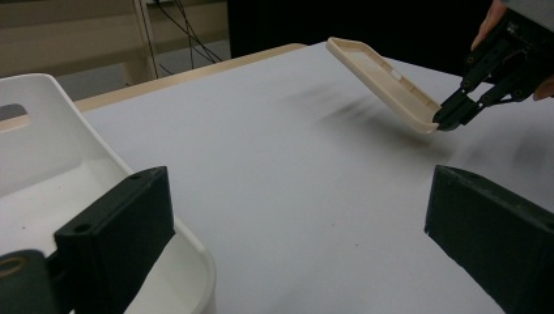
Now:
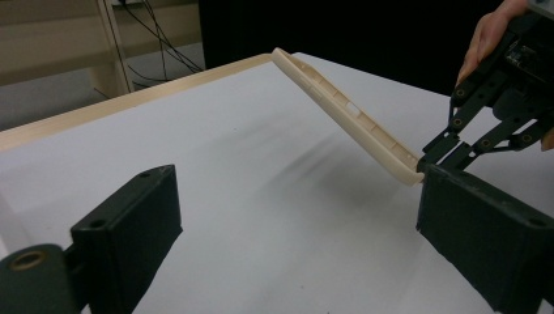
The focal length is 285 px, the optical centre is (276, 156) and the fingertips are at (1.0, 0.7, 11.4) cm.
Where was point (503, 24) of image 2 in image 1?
out of view
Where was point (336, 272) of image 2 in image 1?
[364, 215]
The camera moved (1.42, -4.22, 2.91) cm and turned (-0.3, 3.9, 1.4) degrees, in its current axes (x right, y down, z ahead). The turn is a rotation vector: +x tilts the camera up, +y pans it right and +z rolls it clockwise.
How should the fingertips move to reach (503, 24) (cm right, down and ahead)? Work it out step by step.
Same point in image 1: out of view, so can't triangulate
Depth ≈ 19.3 cm
Right of the camera ≈ 15.6 cm
Down from the camera ≈ -9.1 cm
From the fingertips = (right, down, depth) − fingertips = (15.6, -9.1, 19.3) − (1.0, 0.7, 11.4) = (14.6, -9.8, 7.9) cm
Is that point where the fingertips would close? no
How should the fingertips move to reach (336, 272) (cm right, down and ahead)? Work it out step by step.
Same point in image 1: (364, 215)
Lens distortion: small
Without the rotation = (364, 215) rotated by (0.3, -3.9, -1.4) degrees = (344, 210)
Shift in y = 210 − 272 = -62 px
Pixels from centre = 210 − 156 = 54 px
Depth = (focal length × move down − pixels from centre × move ahead) ÷ shift = (285 × (-4.22) − 54 × 2.91) ÷ (-62) = (-1202.7 − 157.14) ÷ (-62) = -1359.84 ÷ (-62) = 21.9 cm
Right of the camera = (x − centre x) × depth ÷ focal length = (336 − 276) × 21.9 ÷ 285 = 4.6 cm
Down from the camera = (y − centre y) × depth ÷ focal length = (272 − 156) × 21.9 ÷ 285 = 8.9 cm
From the fingertips = (right, down, depth) − fingertips = (4.6, 8.9, 21.9) − (1.0, 0.7, 11.4) = (3.6, 8.2, 10.5) cm
Is that point where the fingertips would close? no
